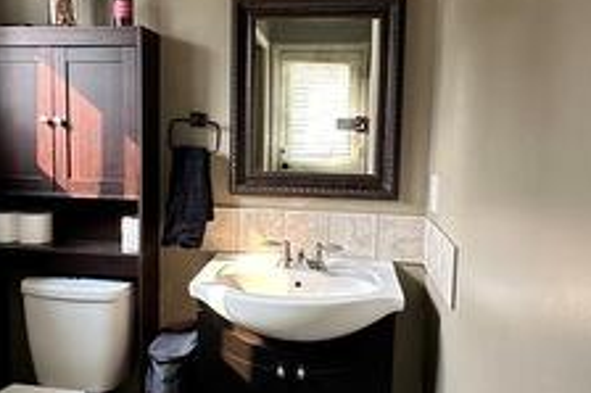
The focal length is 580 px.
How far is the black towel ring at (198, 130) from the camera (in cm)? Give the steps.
Edge pixels: (167, 132), (223, 132)
True size: about 19.9 cm
Apparent size = 223 - 167 = 56 px
Distance = focal length * true size / apparent size = 580 * 19.9 / 56 = 206.1 cm
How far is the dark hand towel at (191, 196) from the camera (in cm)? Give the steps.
Edge pixels: (194, 145), (186, 248)
True size: about 36.0 cm
Apparent size = sqrt((194 - 186)^2 + (248 - 145)^2) = 103 px
Distance = focal length * true size / apparent size = 580 * 36.0 / 103 = 202.7 cm
